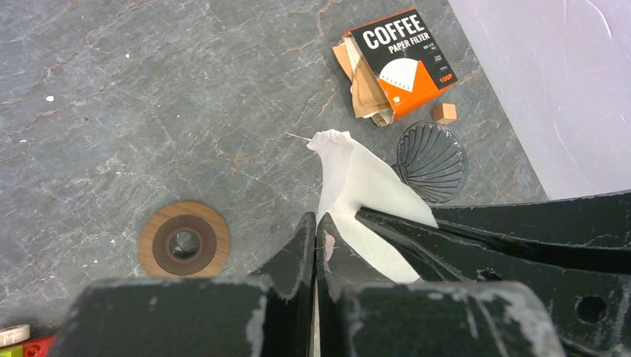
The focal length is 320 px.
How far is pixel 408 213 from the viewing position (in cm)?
15.4

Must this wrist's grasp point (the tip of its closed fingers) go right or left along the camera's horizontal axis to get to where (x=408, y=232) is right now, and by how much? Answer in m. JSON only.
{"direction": "right", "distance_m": 0.042}

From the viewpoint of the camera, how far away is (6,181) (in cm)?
34.0

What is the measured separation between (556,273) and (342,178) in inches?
3.85

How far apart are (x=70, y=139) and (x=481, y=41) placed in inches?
26.19

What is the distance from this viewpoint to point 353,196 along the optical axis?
169 millimetres

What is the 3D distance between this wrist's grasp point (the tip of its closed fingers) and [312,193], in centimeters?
29.5

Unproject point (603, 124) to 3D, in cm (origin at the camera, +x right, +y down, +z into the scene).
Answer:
(44.4, -8.6, 50.1)

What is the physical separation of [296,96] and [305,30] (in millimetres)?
108

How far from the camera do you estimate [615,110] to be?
0.482m

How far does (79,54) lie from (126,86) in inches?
2.44

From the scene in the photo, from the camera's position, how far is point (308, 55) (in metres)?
0.478

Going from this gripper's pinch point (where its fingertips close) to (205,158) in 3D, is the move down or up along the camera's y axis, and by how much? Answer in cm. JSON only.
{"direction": "up", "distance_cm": 4.6}

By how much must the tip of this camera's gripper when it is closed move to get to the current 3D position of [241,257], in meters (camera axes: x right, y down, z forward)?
(-0.097, 0.079, 0.252)

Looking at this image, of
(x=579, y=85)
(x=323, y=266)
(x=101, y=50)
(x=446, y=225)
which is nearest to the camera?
(x=323, y=266)

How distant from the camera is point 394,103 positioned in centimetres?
44.3

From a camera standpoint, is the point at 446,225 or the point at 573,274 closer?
the point at 573,274

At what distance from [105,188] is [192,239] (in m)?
0.115

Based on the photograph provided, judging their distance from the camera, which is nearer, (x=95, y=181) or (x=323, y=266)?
(x=323, y=266)

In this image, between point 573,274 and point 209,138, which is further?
point 209,138

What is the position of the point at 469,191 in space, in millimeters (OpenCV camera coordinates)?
(246, 20, 530)

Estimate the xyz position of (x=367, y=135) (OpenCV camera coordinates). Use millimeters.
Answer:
(71, -66, 486)

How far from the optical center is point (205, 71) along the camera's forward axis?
42.6 centimetres

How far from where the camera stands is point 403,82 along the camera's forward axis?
1.495ft

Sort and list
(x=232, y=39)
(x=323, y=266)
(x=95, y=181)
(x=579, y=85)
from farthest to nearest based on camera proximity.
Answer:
1. (x=579, y=85)
2. (x=232, y=39)
3. (x=95, y=181)
4. (x=323, y=266)

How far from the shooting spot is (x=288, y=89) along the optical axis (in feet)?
1.504

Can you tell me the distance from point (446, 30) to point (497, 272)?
0.575m
